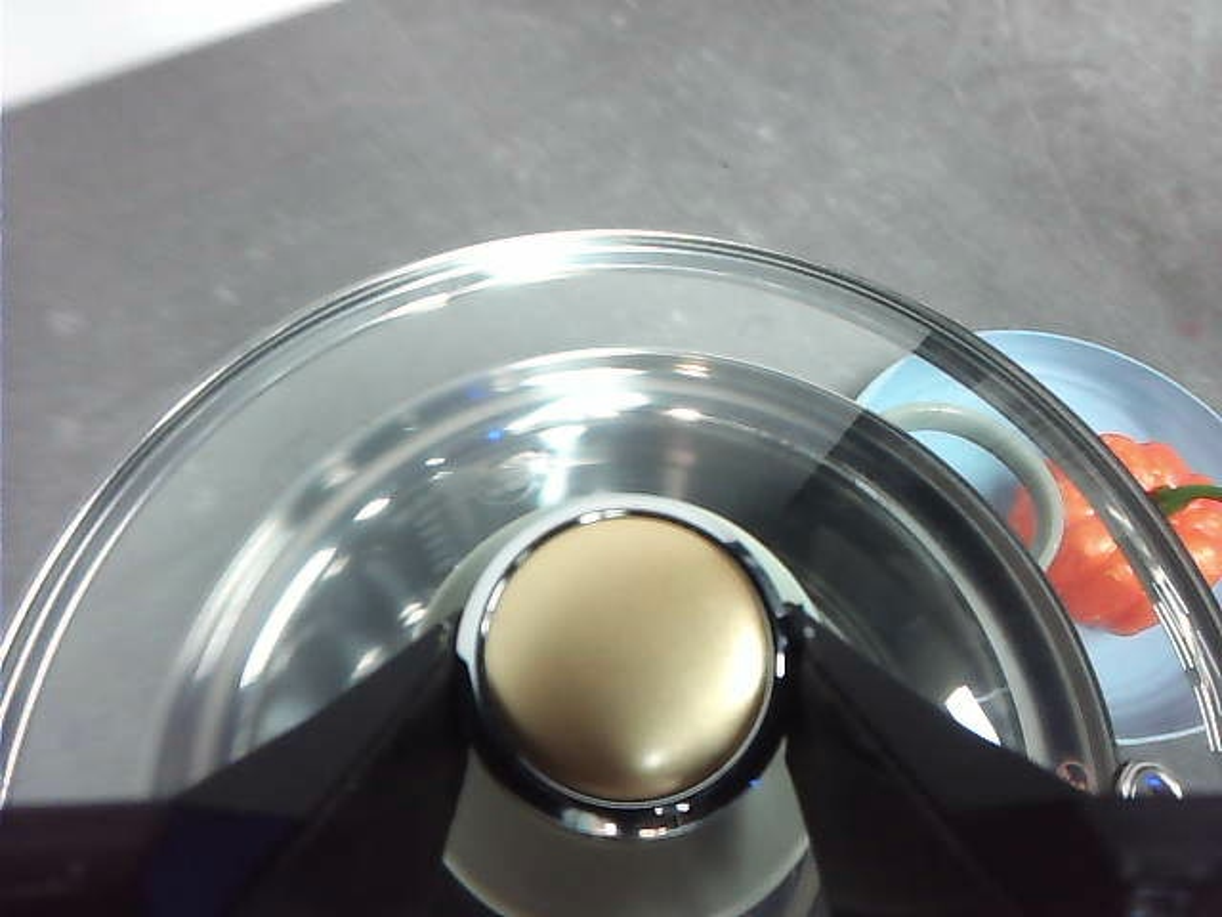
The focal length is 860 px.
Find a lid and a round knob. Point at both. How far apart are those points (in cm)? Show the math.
Lid: at (176, 587), depth ~ 37.1 cm
Round knob: at (631, 639), depth ~ 10.8 cm
Offset across the image ~ 19.4 cm
Depth offset = 37.1 - 10.8 = 26.3 cm
Total distance = sqrt(offset across the image**2 + depth offset**2) = sqrt(19.4**2 + 26.3**2) = 32.7 cm
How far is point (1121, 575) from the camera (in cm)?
33.9
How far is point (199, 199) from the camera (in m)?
0.508
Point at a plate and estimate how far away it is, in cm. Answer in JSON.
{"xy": [1121, 396], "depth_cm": 43.8}
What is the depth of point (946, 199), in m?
0.521
